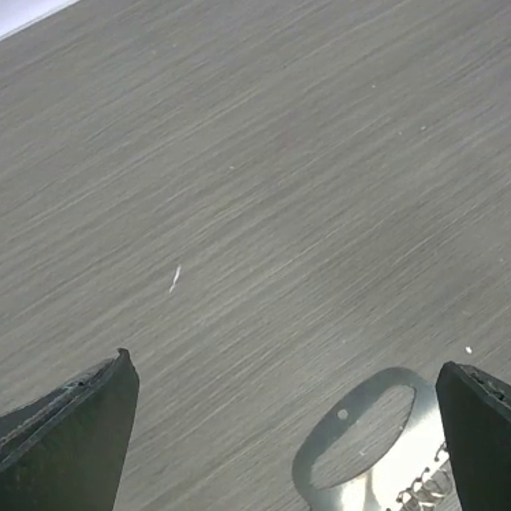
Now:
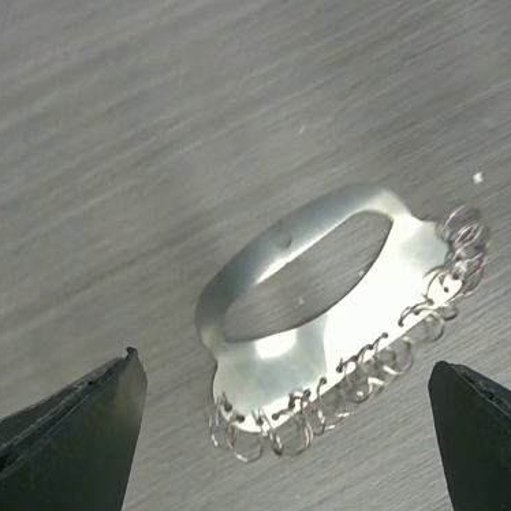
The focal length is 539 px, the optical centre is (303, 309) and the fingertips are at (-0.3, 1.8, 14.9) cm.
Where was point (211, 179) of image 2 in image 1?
[291, 382]
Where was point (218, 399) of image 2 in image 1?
out of view
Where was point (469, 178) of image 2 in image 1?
[463, 351]
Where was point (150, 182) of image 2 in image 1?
[253, 390]
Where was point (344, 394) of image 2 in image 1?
out of view
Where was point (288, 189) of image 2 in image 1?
[341, 380]
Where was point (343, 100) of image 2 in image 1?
[367, 318]
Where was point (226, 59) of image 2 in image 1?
[290, 309]
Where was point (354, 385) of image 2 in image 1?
out of view
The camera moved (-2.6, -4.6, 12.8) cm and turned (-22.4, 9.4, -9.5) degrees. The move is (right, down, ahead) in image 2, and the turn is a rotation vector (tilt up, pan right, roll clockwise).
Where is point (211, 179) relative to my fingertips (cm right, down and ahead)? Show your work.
Match in image 1: (291, 382)
Lens distortion: small, but the shift is too small to rely on once the turn is undone
Estimated depth: about 26.0 cm
Right of the camera = (x - centre x) * depth / focal length = (211 - 303) * 26.0 / 539 = -4.4 cm
Down from the camera = (y - centre y) * depth / focal length = (179 - 309) * 26.0 / 539 = -6.3 cm
From the fingertips = (right, down, depth) - fingertips = (-4.4, -6.3, 26.0) - (-0.3, 1.8, 14.9) = (-4.1, -8.1, 11.1) cm
Between the fingers? no
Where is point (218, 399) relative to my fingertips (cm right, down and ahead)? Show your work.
Match in image 1: out of view, so can't triangulate
Estimated depth: about 26.8 cm
Right of the camera = (x - centre x) * depth / focal length = (218 - 303) * 26.8 / 539 = -4.2 cm
Down from the camera = (y - centre y) * depth / focal length = (399 - 309) * 26.8 / 539 = 4.5 cm
From the fingertips = (right, down, depth) - fingertips = (-4.2, 4.5, 26.8) - (-0.3, 1.8, 14.9) = (-3.9, 2.7, 11.9) cm
Between the fingers? no
